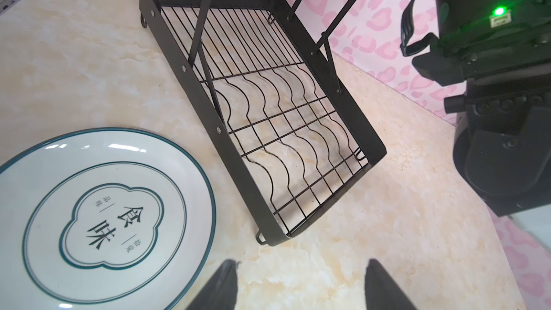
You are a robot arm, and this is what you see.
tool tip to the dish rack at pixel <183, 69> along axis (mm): 262
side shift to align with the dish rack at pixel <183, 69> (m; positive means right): -0.153
